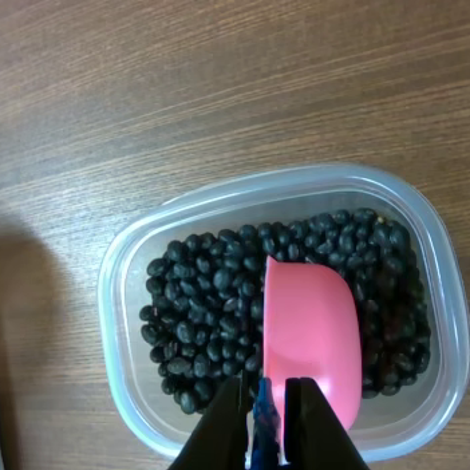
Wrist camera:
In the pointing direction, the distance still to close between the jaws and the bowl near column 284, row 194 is 4.0in.
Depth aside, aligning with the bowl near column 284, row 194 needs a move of 0.2in right and 0.5in up.
